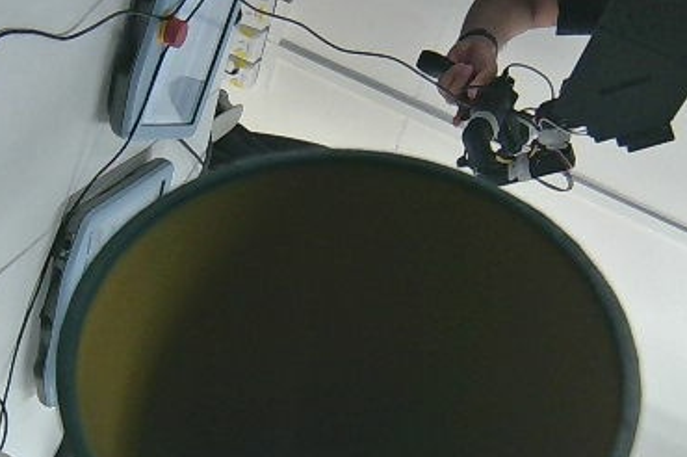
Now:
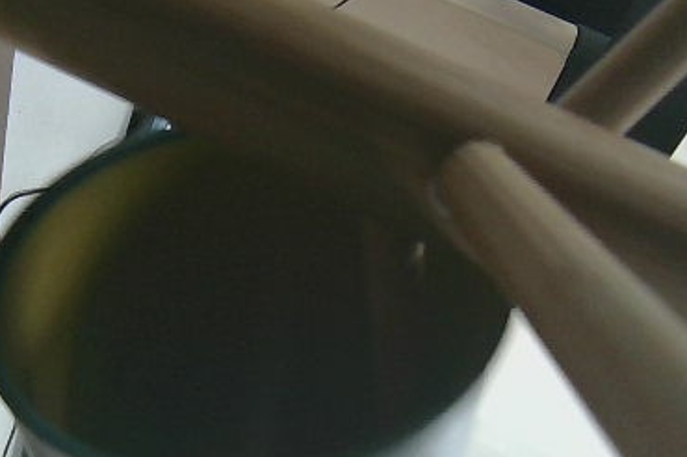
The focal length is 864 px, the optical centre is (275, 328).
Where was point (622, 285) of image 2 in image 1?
out of view
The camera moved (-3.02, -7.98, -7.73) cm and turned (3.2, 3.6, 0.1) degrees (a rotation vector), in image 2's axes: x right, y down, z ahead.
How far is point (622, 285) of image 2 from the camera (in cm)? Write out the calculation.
Same point in image 1: out of view, so can't triangulate
Depth by eye ≈ 7.5 cm
